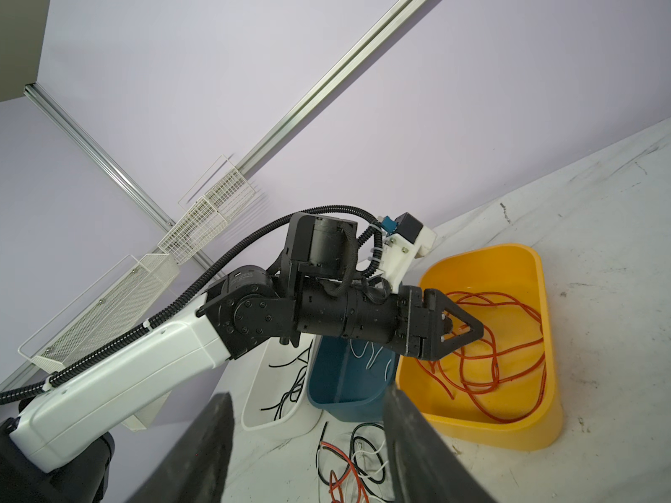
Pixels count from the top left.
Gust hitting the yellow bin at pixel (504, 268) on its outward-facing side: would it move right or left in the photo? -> Left
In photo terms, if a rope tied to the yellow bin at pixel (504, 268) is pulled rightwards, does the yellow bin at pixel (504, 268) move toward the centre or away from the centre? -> Away from the centre
